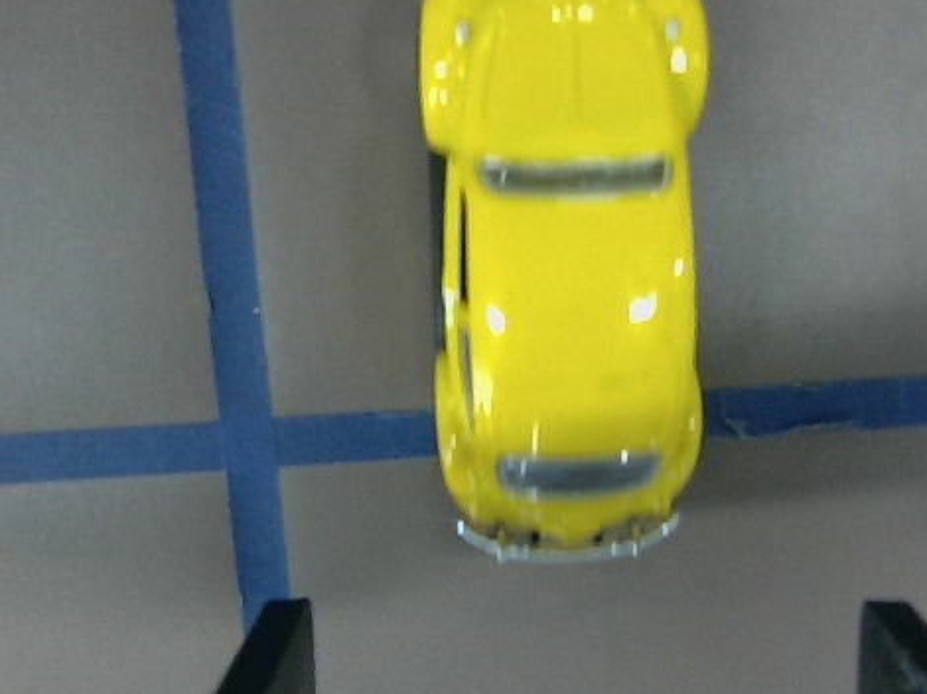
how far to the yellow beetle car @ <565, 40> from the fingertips Distance is 3.9 in.
